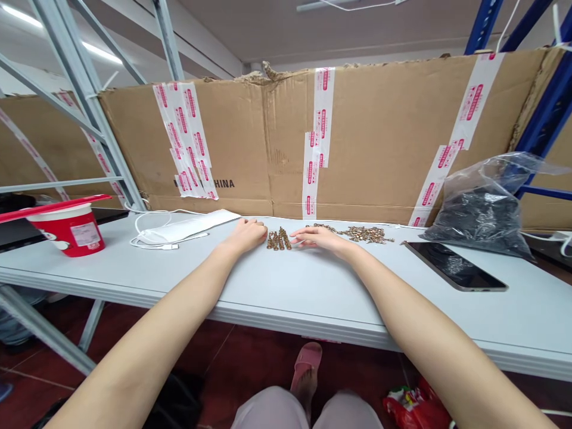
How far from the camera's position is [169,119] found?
0.55 metres

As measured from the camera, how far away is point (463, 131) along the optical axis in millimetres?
397

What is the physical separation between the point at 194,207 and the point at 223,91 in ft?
1.54

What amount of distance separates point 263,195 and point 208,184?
0.19m

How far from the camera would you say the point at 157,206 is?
2.459 ft

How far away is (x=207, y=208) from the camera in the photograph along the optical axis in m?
0.69

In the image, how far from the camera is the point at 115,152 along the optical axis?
0.64m

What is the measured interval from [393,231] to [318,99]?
0.48m

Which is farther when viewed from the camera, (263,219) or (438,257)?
(263,219)

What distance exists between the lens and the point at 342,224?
527 mm

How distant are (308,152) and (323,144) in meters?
0.05

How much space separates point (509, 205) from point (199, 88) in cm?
79.6

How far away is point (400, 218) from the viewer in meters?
0.53

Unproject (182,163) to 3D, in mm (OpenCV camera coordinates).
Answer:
(-329, -215, 619)

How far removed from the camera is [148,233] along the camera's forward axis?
1.651 ft

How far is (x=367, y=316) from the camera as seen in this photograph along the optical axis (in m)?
0.24

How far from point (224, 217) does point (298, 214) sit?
9.41 inches

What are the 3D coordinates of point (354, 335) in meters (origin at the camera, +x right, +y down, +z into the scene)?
(0.088, 0.203, 0.231)

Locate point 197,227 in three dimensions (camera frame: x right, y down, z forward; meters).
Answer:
(-0.245, 0.047, 0.539)
